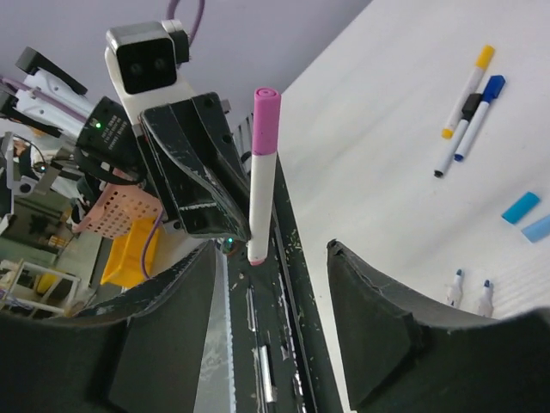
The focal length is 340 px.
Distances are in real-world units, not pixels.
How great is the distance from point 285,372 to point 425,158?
310 millimetres

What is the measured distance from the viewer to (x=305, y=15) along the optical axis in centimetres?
68.6

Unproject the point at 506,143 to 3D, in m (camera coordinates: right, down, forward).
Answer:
(0.234, -0.065, 0.335)

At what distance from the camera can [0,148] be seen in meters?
0.677

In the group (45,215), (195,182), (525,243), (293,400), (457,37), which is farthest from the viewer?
(45,215)

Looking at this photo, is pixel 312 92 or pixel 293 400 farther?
pixel 312 92

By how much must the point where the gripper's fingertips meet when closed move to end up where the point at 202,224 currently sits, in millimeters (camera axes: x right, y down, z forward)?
(-53, -4, 105)

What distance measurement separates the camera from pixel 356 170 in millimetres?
478

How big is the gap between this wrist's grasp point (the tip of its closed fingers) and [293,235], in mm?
376

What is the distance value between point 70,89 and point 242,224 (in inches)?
15.41

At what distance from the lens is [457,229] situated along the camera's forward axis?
334 millimetres

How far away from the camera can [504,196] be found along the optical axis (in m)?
0.314

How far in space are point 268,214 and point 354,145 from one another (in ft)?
1.144

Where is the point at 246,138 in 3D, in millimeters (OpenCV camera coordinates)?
(-67, -160, 787)

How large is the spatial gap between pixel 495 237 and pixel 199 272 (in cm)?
29.6

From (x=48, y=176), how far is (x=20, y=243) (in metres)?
4.546

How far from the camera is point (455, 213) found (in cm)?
34.3

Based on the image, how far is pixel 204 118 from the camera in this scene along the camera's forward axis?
24.6cm

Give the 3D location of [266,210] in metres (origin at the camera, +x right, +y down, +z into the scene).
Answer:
(-0.005, 0.002, 0.188)

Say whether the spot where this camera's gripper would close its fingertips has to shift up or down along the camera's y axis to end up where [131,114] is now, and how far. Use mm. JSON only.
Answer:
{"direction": "up", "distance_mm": 87}

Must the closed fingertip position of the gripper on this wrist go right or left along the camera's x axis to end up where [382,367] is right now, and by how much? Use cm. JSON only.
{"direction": "right", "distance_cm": 2.6}

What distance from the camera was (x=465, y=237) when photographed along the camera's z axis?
32.5 cm

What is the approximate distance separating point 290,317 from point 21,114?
441 millimetres

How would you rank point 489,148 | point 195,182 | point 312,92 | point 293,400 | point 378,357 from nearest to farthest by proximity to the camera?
point 378,357 < point 195,182 < point 489,148 < point 293,400 < point 312,92

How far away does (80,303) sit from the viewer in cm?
406.8

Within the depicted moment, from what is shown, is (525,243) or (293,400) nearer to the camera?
(525,243)

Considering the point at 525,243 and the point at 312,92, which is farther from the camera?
the point at 312,92
